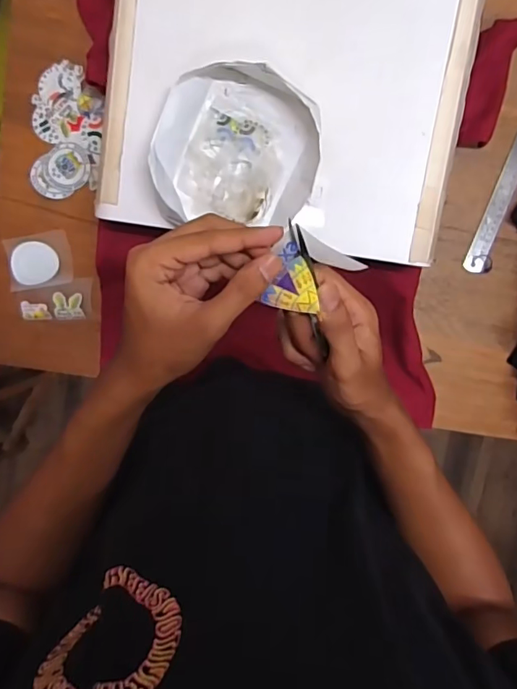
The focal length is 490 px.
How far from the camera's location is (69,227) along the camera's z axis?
0.730 m

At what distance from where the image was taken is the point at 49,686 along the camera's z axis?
0.751 feet

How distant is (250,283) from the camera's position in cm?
32.0

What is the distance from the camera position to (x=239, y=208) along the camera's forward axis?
56.1 centimetres

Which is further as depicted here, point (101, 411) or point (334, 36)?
point (334, 36)

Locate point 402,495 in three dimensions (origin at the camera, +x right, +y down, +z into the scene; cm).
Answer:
(12.4, 13.0, 42.3)

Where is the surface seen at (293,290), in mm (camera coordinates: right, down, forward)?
(24, -37, 333)

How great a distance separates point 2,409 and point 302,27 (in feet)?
4.959

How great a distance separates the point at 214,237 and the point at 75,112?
53.1 centimetres

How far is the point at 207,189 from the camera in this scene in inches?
21.97

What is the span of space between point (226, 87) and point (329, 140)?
0.421ft

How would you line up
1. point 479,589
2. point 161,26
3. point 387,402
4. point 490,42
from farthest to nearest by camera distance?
point 490,42 → point 161,26 → point 479,589 → point 387,402

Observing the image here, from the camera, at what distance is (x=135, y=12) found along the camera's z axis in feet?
1.778

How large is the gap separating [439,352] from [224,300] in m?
0.541

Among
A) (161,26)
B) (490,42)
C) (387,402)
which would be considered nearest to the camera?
(387,402)

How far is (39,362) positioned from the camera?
76.1cm

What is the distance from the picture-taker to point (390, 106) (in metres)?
0.562

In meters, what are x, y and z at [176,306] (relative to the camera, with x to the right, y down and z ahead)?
(-0.054, -0.025, 0.324)

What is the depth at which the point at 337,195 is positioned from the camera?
1.864 feet

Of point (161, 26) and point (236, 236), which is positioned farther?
point (161, 26)

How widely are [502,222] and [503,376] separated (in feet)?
0.774

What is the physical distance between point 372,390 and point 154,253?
188mm

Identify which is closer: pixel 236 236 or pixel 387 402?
pixel 236 236
